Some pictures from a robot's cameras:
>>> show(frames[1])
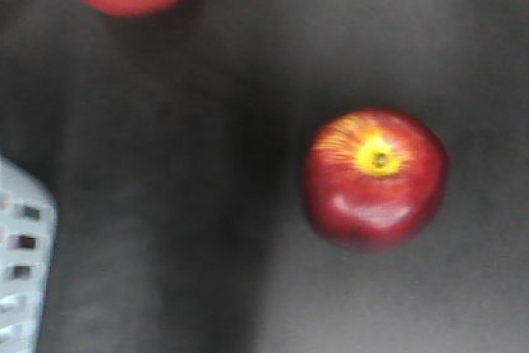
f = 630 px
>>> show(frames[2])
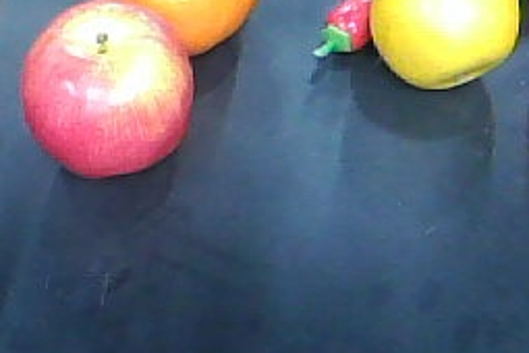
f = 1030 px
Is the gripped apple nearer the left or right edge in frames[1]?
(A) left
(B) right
(B)
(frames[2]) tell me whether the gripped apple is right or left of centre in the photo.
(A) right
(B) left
(B)
